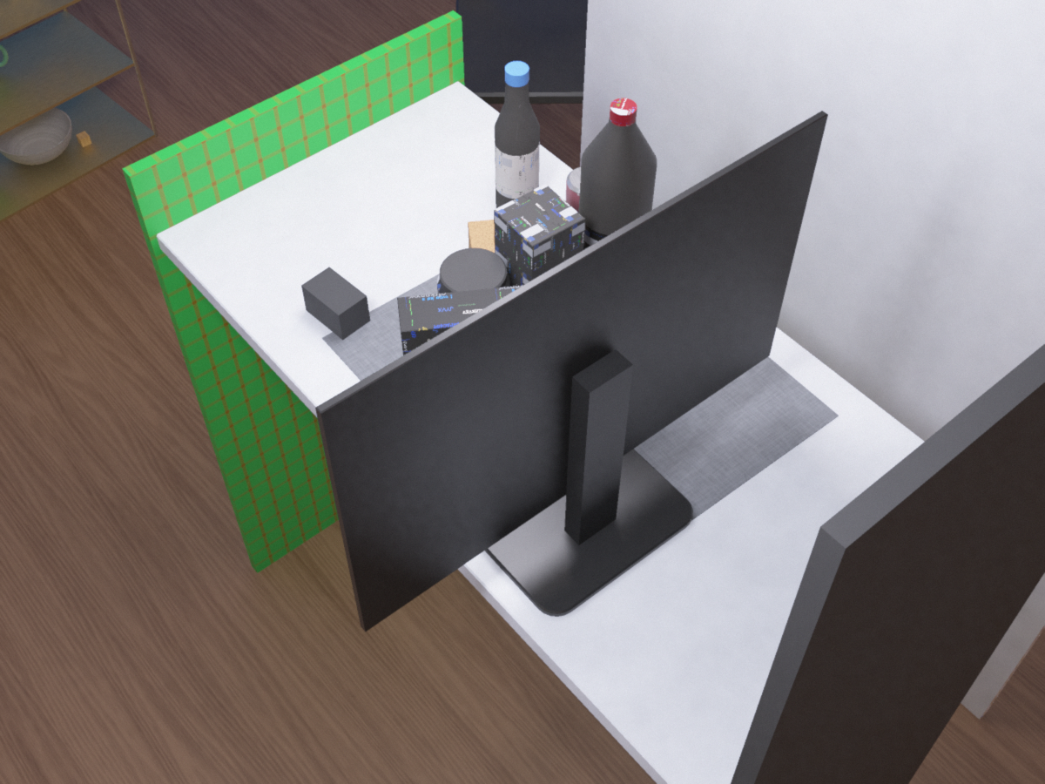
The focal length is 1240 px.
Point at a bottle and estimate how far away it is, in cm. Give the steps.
Position in the image: (516, 138)
Endpoints: (495, 134), (539, 133)
Span in the image = √((539 - 495)² + (134 - 133)²) = 44 px
Physical span ≈ 5.8 cm
Distance = focal length × physical span / span in the image = 1240 × 5.8 / 44 = 163.5 cm
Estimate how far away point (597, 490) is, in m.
1.312
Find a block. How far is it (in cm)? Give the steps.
Position in the image: (335, 302)
Endpoints: (308, 280), (363, 324)
Span in the image = √((363 - 308)² + (324 - 280)²) = 70 px
Physical span ≈ 8.9 cm
Distance = focal length × physical span / span in the image = 1240 × 8.9 / 70 = 157.7 cm
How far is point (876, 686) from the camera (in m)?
1.138
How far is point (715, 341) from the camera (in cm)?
133.4
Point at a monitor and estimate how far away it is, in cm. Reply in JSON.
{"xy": [564, 398], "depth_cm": 119.3}
